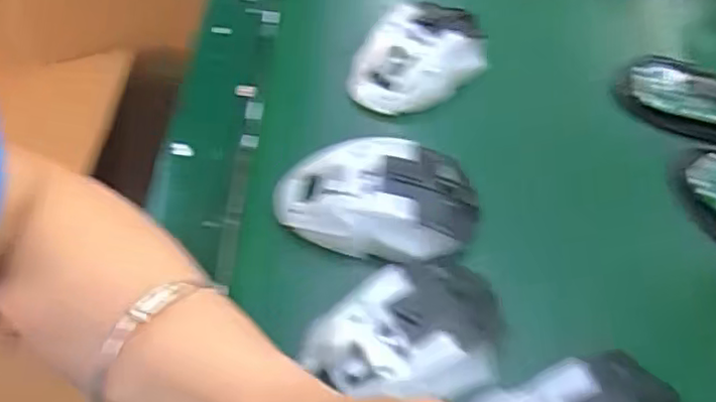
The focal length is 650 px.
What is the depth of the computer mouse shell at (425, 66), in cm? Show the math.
Edge pixels: (351, 61), (487, 60)
True size ≈ 9.6 cm
Size in the image = sqrt((487 - 351)^2 + (61 - 60)^2) = 136 px
Distance = focal length * true size / size in the image = 650 * 9.6 / 136 = 45.9 cm
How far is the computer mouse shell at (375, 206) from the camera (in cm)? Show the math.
Edge pixels: (273, 190), (479, 213)
True size ≈ 12.0 cm
Size in the image = sqrt((479 - 273)^2 + (213 - 190)^2) = 207 px
Distance = focal length * true size / size in the image = 650 * 12.0 / 207 = 37.7 cm
